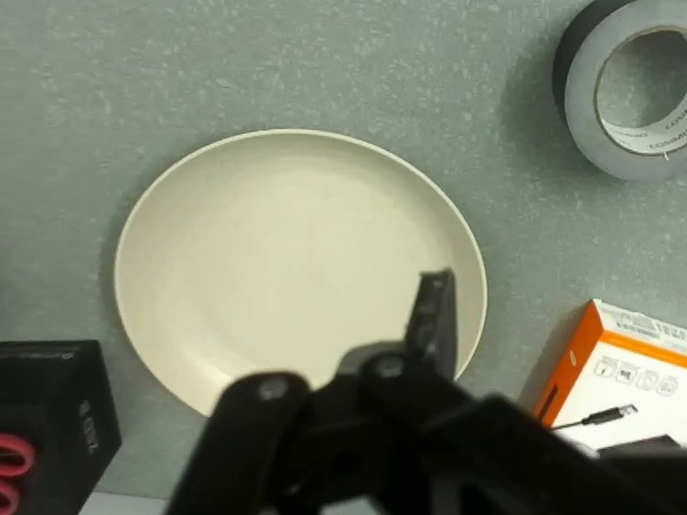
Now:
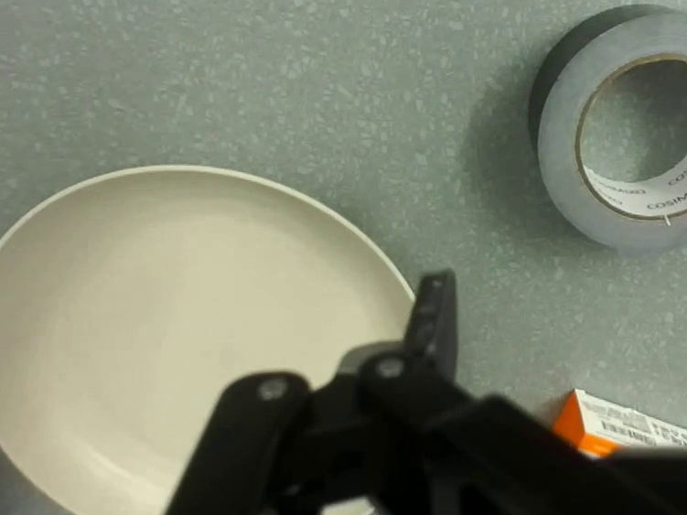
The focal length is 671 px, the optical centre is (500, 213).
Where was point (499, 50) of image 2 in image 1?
[527, 26]
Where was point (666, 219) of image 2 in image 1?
[665, 155]
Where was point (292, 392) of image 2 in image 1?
on the gripper
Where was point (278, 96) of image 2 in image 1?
[352, 71]
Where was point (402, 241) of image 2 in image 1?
[452, 183]
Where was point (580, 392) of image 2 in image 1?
[597, 301]
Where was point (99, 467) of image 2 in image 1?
[215, 377]
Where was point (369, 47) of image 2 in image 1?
[424, 28]
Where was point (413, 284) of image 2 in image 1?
[462, 219]
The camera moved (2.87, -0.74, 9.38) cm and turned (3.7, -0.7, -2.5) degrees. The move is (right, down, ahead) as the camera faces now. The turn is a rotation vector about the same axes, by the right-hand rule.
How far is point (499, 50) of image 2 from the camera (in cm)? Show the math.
Same point in image 1: (527, 26)
Lens distortion: small
Corrected for the turn = (527, 26) rotated by (-3.7, 0.7, 2.5) degrees = (542, 73)
Disparity in x = 542 - 499 = 43 px
Pixels from centre = 542 - 500 = 42 px
Depth = (focal length * move right - pixels from centre * move ahead) / disparity = (671 * 2.87 - 42 * 9.38) / 43 = (1925.77 - 393.96) / 43 = 1531.81 / 43 = 35.6 cm
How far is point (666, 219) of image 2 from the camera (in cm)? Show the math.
Same point in image 1: (665, 155)
Lens distortion: small
Corrected for the turn = (665, 155) rotated by (-3.7, 0.7, 2.5) degrees = (675, 206)
Disparity in y = 206 - 219 = -13 px
Pixels from centre = 206 - 213 = -7 px
Depth = (focal length * move down - pixels from centre * move ahead) / disparity = (671 * (-0.74) - (-7) * 9.38) / (-13) = (-496.54 - (-65.66)) / (-13) = -430.88 / (-13) = 33.1 cm
